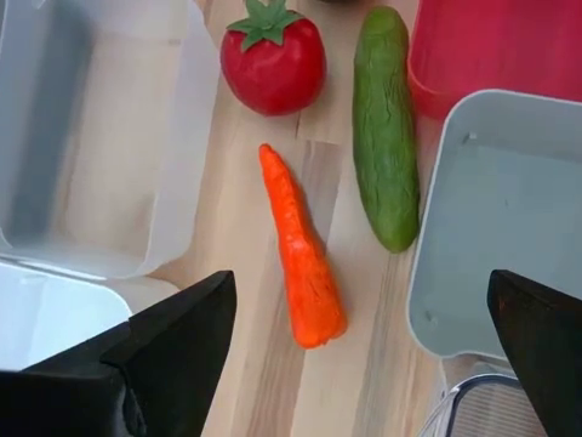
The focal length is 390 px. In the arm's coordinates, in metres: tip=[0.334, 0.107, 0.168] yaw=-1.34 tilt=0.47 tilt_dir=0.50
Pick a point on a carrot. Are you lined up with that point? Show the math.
Carrot: at (318, 317)
Spot straight below the gripper: (374, 274)
Gap right in the image ≈ -0.035 m
Gap up in the image ≈ -0.026 m
Image right, in the arm's axes = (cos(yaw), sin(yaw)) = (cos(-1.34), sin(-1.34)) = (0.229, -0.973)
Image up, in the arm's axes = (-sin(yaw), cos(yaw)) = (0.973, 0.229)
Move = gap right × image right + gap up × image up = -0.035 × (0.229, -0.973) + (-0.026) × (0.973, 0.229) = (-0.033, 0.028) m
Target = tip + move = (0.334, 0.107) + (-0.033, 0.028) = (0.301, 0.135) m
Length of the move = √((-0.033)² + 0.028²) = 0.043 m
Lined up (within 0.02 m)? 0.043 ≥ 0.02, so no
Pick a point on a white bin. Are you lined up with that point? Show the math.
White bin: at (569, 194)
Spot straight below the gripper: (374, 274)
Gap right in the image ≈ 0.132 m
Gap up in the image ≈ 0.053 m
Image right, in the arm's axes = (cos(yaw), sin(yaw)) = (cos(-1.34), sin(-1.34)) = (0.229, -0.973)
Image up, in the arm's axes = (-sin(yaw), cos(yaw)) = (0.973, 0.229)
Move = gap right × image right + gap up × image up = 0.132 × (0.229, -0.973) + 0.053 × (0.973, 0.229) = (0.082, -0.116) m
Target = tip + move = (0.334, 0.107) + (0.082, -0.116) = (0.416, -0.009) m
Length of the move = √(0.082² + (-0.116)²) = 0.142 m
Lined up (within 0.02 m)? 0.142 ≥ 0.02, so no
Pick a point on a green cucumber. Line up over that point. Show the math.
Green cucumber: at (383, 117)
Spot straight below the gripper: (374, 274)
Gap right in the image ≈ 0.008 m
Gap up in the image ≈ 0.098 m
Image right, in the arm's axes = (cos(yaw), sin(yaw)) = (cos(-1.34), sin(-1.34)) = (0.229, -0.973)
Image up, in the arm's axes = (-sin(yaw), cos(yaw)) = (0.973, 0.229)
Move = gap right × image right + gap up × image up = 0.008 × (0.229, -0.973) + 0.098 × (0.973, 0.229) = (0.097, 0.015) m
Target = tip + move = (0.334, 0.107) + (0.097, 0.015) = (0.431, 0.122) m
Length of the move = √(0.097² + 0.015²) = 0.098 m
Lined up already (within 0.02 m)? 0.098 ≥ 0.02, so no
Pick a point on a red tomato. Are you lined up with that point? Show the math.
Red tomato: at (275, 73)
Spot straight below the gripper: (374, 274)
Gap right in the image ≈ -0.057 m
Gap up in the image ≈ 0.121 m
Image right, in the arm's axes = (cos(yaw), sin(yaw)) = (cos(-1.34), sin(-1.34)) = (0.229, -0.973)
Image up, in the arm's axes = (-sin(yaw), cos(yaw)) = (0.973, 0.229)
Move = gap right × image right + gap up × image up = -0.057 × (0.229, -0.973) + 0.121 × (0.973, 0.229) = (0.105, 0.083) m
Target = tip + move = (0.334, 0.107) + (0.105, 0.083) = (0.439, 0.190) m
Length of the move = √(0.105² + 0.083²) = 0.134 m
Lined up (within 0.02 m)? 0.134 ≥ 0.02, so no
